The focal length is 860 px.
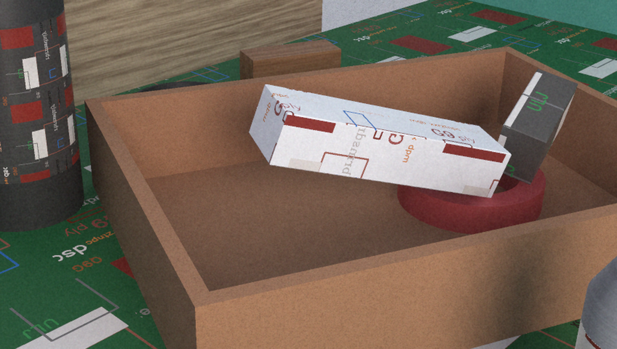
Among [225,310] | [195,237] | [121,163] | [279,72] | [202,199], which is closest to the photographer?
[225,310]

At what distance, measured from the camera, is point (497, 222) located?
0.638 meters

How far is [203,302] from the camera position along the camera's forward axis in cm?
43.1

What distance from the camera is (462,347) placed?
52.0cm

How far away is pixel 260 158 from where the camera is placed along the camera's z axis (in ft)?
2.452

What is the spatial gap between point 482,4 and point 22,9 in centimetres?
81.0

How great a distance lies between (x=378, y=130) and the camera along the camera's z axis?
0.576 meters

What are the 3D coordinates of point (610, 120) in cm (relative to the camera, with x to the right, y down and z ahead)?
(24.4, -4.4, 69.1)

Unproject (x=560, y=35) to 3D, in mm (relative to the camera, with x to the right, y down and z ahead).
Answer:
(326, -179, 1108)

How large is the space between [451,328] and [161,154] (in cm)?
30.6

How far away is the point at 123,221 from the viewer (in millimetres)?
590

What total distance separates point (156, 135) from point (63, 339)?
0.221 m

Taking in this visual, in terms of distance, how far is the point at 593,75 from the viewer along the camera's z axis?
38.31 inches

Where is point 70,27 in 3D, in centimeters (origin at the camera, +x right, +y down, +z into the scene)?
(-31.3, -19.3, 112.8)

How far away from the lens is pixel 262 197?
2.252 ft

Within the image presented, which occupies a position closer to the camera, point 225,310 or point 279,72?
point 225,310

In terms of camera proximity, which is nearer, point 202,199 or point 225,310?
point 225,310

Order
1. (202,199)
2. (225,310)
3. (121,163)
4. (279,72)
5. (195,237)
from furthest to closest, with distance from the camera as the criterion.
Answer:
1. (279,72)
2. (202,199)
3. (195,237)
4. (121,163)
5. (225,310)

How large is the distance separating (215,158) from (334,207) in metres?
0.120

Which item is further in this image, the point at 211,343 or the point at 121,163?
the point at 121,163

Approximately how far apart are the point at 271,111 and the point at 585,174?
1.015 ft

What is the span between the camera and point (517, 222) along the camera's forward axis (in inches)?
25.38

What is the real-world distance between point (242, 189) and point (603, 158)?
0.298m
